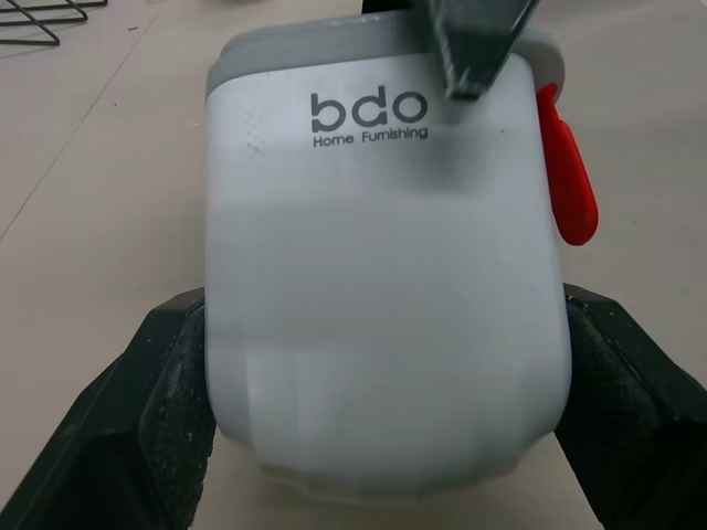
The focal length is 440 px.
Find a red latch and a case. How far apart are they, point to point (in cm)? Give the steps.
Red latch: pixel (569, 182), depth ~ 8.4 cm
Case: pixel (381, 277), depth ~ 6.8 cm
Gap in the image plane ~ 4.2 cm
Depth gap = 8.4 - 6.8 = 1.6 cm
Total distance = sqrt(gap in the image plane**2 + depth gap**2) = sqrt(4.2**2 + 1.6**2) = 4.5 cm
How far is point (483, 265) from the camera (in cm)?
6.7
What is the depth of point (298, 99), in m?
0.074
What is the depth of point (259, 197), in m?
0.071
